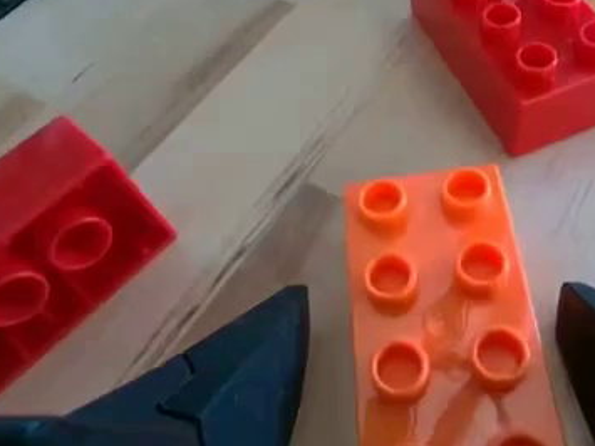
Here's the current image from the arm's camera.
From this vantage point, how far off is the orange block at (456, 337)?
Maybe 8.8 centimetres.
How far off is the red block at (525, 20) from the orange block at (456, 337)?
Close to 8.0 centimetres.
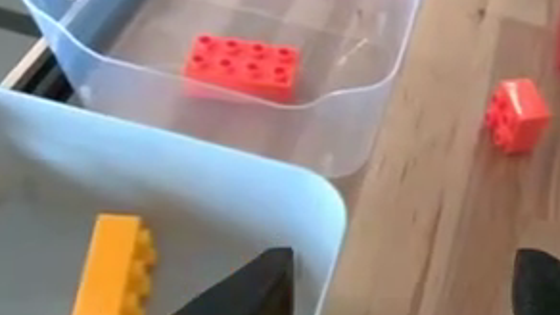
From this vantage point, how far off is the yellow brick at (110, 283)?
Maybe 27.7 centimetres.
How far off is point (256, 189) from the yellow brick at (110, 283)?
Close to 7.4 centimetres.
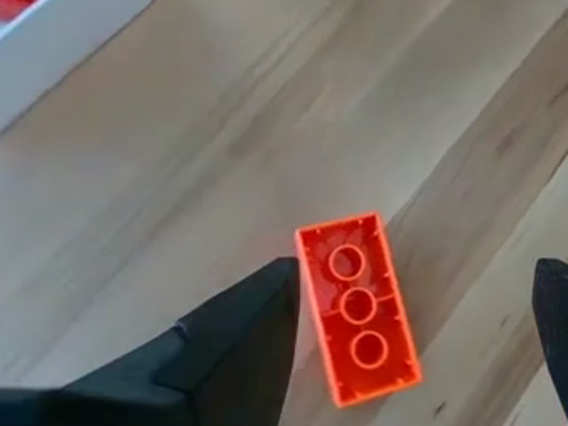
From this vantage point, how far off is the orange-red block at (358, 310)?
Maybe 19.8 centimetres.
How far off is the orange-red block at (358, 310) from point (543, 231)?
Close to 9.3 centimetres.
